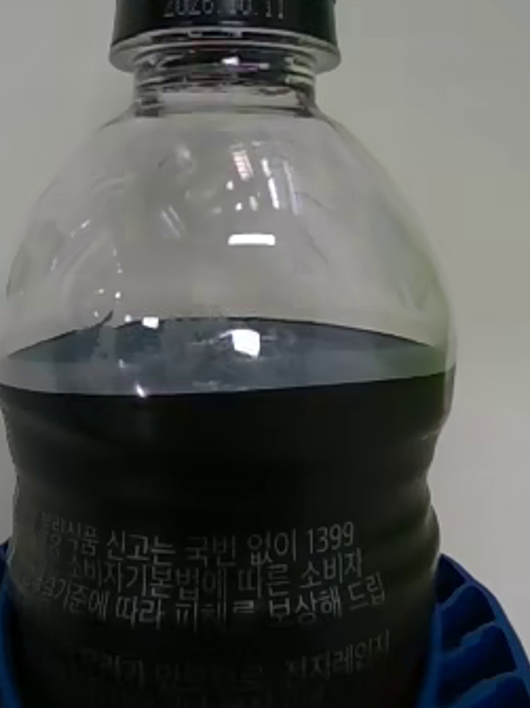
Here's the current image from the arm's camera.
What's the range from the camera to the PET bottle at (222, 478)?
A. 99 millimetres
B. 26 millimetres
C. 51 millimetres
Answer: A
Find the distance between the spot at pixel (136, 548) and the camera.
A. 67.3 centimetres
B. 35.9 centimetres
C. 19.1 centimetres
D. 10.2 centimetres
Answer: D
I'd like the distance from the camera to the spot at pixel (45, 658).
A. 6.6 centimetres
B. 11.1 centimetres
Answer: B
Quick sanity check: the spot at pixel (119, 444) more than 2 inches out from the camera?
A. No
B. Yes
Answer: B
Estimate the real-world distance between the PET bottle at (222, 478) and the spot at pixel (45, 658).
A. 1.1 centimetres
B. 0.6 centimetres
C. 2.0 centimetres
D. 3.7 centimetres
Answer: D
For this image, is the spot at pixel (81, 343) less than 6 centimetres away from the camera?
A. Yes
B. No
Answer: B
